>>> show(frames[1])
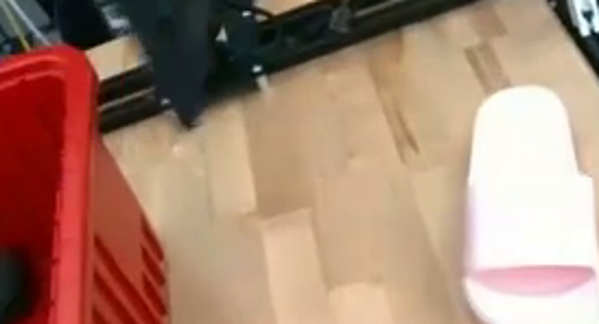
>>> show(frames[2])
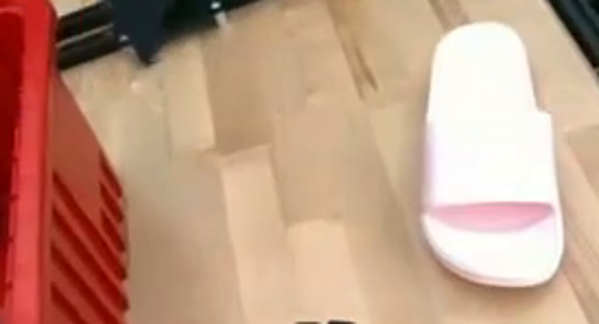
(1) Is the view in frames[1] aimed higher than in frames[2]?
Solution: yes
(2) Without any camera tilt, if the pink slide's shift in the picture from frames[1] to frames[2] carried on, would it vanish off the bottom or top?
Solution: top
